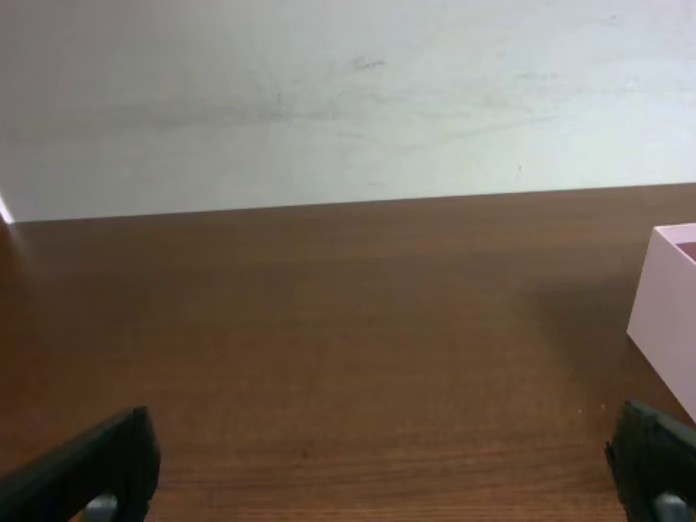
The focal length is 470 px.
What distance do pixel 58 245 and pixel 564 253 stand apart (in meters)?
0.60

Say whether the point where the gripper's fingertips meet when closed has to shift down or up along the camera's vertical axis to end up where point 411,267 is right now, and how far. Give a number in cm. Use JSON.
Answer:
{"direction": "up", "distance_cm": 2.7}

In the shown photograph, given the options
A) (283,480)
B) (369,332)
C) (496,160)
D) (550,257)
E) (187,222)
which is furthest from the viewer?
(187,222)

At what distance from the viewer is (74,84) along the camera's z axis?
0.59 meters

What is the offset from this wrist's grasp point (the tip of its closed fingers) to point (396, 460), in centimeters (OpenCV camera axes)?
(2.2, 8.6, 18.6)

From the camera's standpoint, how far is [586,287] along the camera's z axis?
403mm

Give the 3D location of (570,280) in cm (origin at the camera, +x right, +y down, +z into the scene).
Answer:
(20.4, 1.8, 41.5)

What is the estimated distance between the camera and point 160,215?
2.184 ft

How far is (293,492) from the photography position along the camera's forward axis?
27.3 centimetres

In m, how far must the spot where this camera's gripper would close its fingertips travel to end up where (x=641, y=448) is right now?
0.05

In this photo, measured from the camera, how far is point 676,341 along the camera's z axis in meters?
0.28

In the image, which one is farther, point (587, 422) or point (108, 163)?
point (108, 163)

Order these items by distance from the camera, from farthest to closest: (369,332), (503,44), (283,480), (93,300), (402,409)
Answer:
(503,44), (93,300), (369,332), (402,409), (283,480)

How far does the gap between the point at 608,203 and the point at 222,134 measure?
48.1 centimetres

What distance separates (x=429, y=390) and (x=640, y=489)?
0.25 m

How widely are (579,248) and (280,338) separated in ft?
1.01

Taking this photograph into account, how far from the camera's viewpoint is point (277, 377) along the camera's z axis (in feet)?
1.18

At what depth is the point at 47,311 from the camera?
0.48 metres

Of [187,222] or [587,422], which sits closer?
[587,422]

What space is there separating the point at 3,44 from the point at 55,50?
5.9 centimetres

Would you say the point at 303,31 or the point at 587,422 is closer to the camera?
the point at 587,422

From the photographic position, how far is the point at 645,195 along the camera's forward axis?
0.55 meters

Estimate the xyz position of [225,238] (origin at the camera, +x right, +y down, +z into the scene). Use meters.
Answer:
(-0.145, -0.027, 0.577)

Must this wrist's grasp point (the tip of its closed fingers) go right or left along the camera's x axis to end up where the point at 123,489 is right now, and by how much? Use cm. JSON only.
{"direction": "left", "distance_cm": 4.7}

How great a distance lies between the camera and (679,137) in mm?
546

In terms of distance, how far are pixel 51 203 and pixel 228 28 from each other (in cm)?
35.4

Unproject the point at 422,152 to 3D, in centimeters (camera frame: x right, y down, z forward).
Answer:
(9.5, -13.7, 59.1)
